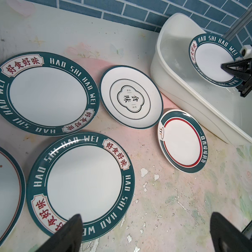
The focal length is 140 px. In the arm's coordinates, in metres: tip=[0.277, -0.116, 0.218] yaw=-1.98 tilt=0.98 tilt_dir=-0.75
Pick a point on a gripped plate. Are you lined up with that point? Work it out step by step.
Gripped plate: pixel (211, 59)
Going straight down, the gripper lands at: (95, 207)
Gap right in the picture ≈ 0.243 m
Gap up in the picture ≈ 0.356 m
Picture right, in the arm's axes = (cos(yaw), sin(yaw)) = (cos(-1.98), sin(-1.98)) = (-0.398, -0.917)
Picture up, in the arm's axes = (-sin(yaw), cos(yaw)) = (0.917, -0.398)
Move = gap right · picture right + gap up · picture up = 0.243 · (-0.398, -0.917) + 0.356 · (0.917, -0.398) = (0.230, -0.365) m
Target = tip + move = (0.277, -0.116) + (0.230, -0.365) = (0.507, -0.481) m
Distance to move = √(0.230² + (-0.365)²) = 0.431 m
Lined up (within 0.02 m)? 0.431 ≥ 0.02, so no
